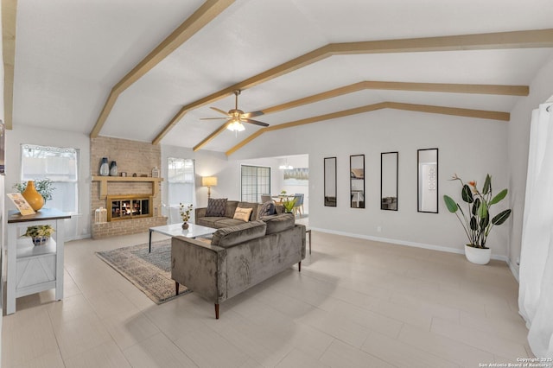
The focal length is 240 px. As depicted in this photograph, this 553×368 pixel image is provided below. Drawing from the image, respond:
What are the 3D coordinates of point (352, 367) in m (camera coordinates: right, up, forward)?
(0.57, -1.37, 1.78)

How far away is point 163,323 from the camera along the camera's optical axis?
2312 mm

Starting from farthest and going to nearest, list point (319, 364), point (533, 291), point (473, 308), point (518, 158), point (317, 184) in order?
point (317, 184)
point (518, 158)
point (473, 308)
point (533, 291)
point (319, 364)

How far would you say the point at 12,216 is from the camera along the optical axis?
2631 mm

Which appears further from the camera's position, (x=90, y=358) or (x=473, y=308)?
(x=473, y=308)

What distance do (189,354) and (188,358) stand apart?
0.05 metres

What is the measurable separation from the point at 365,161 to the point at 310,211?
2004 mm

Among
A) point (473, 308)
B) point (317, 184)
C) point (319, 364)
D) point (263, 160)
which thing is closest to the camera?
point (319, 364)

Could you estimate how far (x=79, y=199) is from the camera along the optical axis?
562 cm

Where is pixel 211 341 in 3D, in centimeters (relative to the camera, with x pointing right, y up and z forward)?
(-57, -137, 205)

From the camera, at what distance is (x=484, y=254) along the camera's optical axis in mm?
3848

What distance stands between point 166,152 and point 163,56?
4.45 metres

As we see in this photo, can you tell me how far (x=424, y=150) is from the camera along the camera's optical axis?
15.9ft

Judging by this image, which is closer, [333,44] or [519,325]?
[519,325]

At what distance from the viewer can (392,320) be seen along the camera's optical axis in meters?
2.35

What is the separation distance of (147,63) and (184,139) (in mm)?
3908

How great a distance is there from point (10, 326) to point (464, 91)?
5845 millimetres

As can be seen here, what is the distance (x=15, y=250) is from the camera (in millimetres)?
2467

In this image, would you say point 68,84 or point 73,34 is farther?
point 68,84

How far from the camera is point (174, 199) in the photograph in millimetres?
7441

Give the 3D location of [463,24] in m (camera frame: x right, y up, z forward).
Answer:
(1.64, 1.40, 2.08)

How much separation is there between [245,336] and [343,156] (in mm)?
4779

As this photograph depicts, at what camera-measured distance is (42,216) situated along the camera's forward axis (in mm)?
2637
